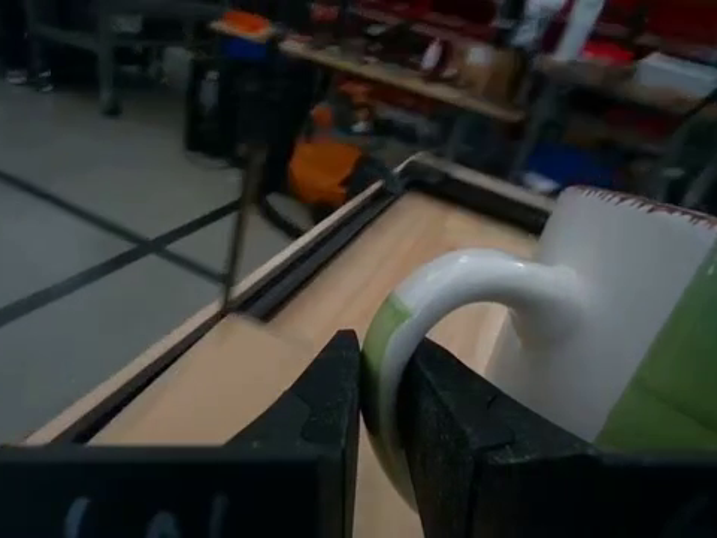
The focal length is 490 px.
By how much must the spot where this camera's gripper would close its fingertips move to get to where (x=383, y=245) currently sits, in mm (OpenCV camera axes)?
(17, -42, 355)

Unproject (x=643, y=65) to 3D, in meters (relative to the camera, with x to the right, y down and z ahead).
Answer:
(1.229, -0.882, 2.130)

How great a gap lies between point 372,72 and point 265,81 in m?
0.593

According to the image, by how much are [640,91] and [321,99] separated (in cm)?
147.6

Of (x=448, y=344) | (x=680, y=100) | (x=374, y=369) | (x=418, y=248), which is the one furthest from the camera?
(x=680, y=100)

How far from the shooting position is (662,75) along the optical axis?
2103 mm

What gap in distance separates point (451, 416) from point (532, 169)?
272.1 centimetres

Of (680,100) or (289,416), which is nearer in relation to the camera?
(289,416)

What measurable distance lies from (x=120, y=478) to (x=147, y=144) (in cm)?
317.7

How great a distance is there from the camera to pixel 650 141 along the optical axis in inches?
96.26

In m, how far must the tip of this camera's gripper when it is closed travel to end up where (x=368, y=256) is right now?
0.329

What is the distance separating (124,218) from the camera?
6.817 feet

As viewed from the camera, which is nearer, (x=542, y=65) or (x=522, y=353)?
(x=522, y=353)

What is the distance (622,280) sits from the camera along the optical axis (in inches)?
3.39

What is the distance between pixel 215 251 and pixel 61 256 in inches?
22.68

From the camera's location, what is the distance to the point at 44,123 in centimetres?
273.8

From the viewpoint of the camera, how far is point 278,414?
0.068 metres

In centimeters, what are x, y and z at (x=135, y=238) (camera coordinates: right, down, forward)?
(-92.8, -12.7, 197.0)

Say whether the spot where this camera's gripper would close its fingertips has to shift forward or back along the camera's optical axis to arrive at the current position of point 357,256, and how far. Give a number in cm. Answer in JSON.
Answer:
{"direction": "forward", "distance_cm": 32.3}

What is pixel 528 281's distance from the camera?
0.302 feet

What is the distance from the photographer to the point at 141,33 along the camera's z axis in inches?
124.13

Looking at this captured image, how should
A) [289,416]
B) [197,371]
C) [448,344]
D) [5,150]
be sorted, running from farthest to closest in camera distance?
[5,150] > [448,344] > [197,371] > [289,416]

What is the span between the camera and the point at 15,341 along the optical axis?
134.3cm

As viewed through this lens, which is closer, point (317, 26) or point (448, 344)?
point (448, 344)

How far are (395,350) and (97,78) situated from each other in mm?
3674

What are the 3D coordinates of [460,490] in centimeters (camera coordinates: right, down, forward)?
(1.4, 3.0, 6.6)

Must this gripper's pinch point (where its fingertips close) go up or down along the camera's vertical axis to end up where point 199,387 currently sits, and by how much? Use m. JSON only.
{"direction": "down", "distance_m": 0.029}
